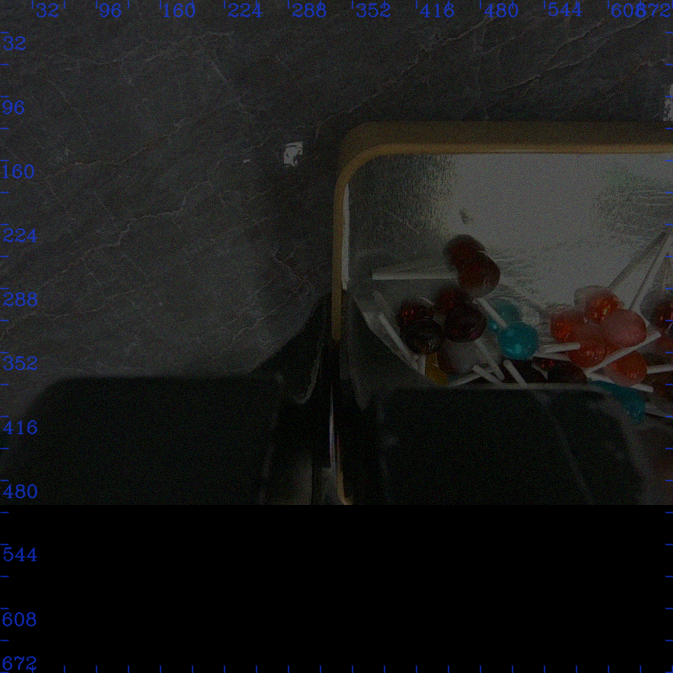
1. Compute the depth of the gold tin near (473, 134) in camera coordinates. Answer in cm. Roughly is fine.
roughly 12 centimetres
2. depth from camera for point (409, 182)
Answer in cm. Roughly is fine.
roughly 14 centimetres
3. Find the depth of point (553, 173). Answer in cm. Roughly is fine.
roughly 14 centimetres
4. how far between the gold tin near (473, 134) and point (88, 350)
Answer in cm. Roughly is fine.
roughly 17 centimetres
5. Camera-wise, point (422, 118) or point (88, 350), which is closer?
point (422, 118)
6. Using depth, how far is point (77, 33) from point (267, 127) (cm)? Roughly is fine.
roughly 6 centimetres
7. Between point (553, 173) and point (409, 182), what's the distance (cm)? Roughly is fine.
roughly 5 centimetres
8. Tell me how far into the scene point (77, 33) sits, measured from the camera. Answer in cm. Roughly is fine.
roughly 13 centimetres
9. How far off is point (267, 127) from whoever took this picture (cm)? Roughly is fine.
roughly 14 centimetres
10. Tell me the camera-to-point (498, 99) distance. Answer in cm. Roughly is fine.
roughly 13 centimetres
